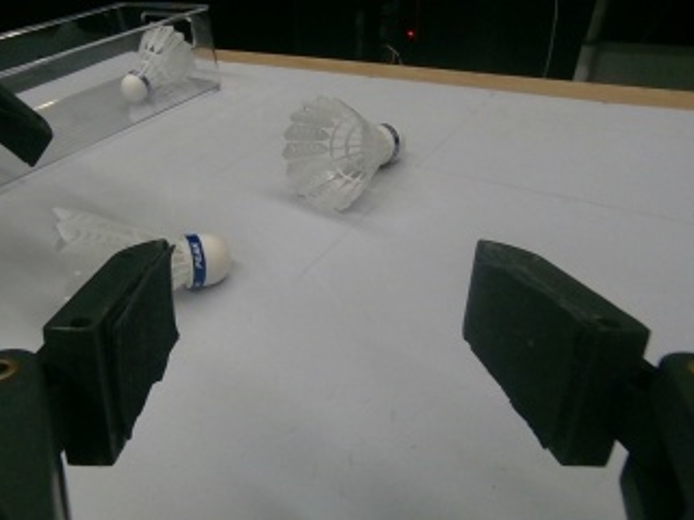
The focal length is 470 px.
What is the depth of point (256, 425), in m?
0.169
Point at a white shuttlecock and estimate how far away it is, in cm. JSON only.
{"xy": [339, 146], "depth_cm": 27.5}
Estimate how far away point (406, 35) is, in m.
1.859
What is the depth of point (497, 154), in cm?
30.5
